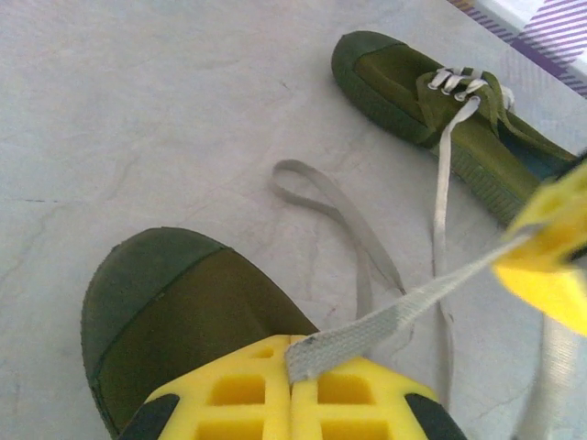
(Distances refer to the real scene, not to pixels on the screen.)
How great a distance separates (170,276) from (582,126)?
0.50 meters

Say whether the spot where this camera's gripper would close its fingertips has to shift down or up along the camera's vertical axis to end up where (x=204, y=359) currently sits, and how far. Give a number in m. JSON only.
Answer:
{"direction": "down", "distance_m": 0.025}

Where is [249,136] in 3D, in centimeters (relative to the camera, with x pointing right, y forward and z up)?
(-3.2, 29.5, 7.0)

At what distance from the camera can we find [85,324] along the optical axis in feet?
0.54

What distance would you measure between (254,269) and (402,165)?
0.18m

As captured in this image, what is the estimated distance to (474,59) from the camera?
455mm

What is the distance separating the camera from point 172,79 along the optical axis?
31.2cm

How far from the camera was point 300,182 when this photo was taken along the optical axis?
0.28 metres

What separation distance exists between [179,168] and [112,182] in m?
0.05

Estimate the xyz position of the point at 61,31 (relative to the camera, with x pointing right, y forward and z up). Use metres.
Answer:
(-0.199, 0.313, 0.167)

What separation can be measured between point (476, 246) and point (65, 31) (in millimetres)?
396

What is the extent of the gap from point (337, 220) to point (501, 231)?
0.481ft

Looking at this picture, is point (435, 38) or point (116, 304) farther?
point (435, 38)

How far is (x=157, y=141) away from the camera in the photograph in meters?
0.27

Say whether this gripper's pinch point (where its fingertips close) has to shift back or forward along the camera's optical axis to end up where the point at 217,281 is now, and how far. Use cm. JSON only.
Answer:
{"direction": "forward", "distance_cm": 8.7}

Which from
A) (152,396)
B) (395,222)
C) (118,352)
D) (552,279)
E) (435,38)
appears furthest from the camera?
(435,38)

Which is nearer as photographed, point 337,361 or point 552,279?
point 337,361

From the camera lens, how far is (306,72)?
1.180 feet

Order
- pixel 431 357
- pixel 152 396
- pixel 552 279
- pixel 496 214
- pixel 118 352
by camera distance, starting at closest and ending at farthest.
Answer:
1. pixel 152 396
2. pixel 552 279
3. pixel 118 352
4. pixel 431 357
5. pixel 496 214

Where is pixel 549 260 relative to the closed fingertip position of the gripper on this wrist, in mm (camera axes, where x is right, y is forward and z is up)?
(77, 14, 23)

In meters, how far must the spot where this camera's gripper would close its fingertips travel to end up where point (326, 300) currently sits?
0.14

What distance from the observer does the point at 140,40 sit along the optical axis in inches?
13.01

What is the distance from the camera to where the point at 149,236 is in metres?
0.19

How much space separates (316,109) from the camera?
332 millimetres

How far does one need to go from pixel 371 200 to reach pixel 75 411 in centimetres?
23.2

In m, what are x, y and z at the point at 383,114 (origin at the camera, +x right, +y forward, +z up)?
(0.085, 0.319, 0.095)

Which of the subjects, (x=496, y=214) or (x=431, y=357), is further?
(x=496, y=214)
